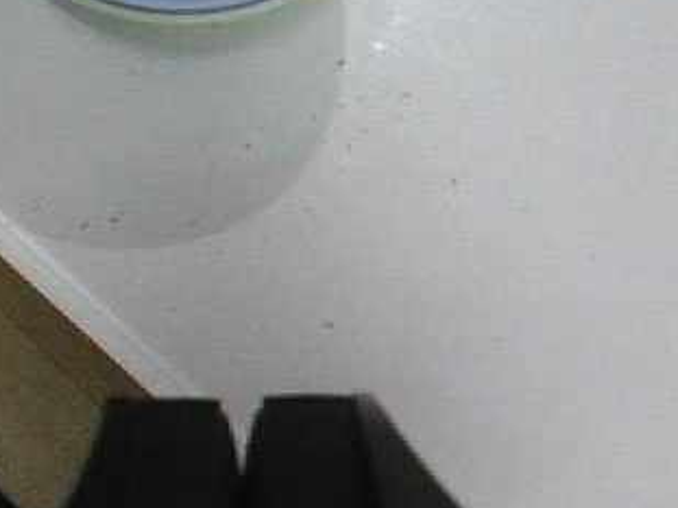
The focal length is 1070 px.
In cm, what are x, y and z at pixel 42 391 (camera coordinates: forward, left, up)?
(108.1, 30.2, -14.1)

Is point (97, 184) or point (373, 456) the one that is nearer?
point (373, 456)

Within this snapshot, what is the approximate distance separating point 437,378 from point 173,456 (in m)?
0.232

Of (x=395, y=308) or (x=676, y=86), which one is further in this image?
(x=676, y=86)

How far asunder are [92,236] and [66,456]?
2.617 feet

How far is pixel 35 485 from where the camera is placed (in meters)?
1.059

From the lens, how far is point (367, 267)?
331 mm

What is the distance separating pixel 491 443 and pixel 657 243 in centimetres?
8.2

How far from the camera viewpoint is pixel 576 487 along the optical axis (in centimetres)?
32.1

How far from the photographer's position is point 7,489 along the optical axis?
41.57 inches

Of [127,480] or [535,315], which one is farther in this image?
[535,315]

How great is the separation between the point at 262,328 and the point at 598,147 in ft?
0.398

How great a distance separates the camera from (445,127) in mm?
346

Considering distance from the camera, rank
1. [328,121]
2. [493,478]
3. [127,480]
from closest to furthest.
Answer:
[127,480] < [493,478] < [328,121]

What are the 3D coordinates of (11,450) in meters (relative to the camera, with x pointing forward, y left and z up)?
(1.065, 0.328, -0.197)

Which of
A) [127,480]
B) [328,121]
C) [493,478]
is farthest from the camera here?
[328,121]

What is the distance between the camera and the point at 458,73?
351 mm

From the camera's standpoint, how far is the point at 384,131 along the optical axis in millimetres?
343

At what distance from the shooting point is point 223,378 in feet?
1.043

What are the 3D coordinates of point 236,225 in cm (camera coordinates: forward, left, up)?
(33.0, 3.2, 0.9)

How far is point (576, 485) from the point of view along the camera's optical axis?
322 millimetres

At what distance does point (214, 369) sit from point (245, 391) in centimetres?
1.1

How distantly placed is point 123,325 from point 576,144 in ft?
0.503
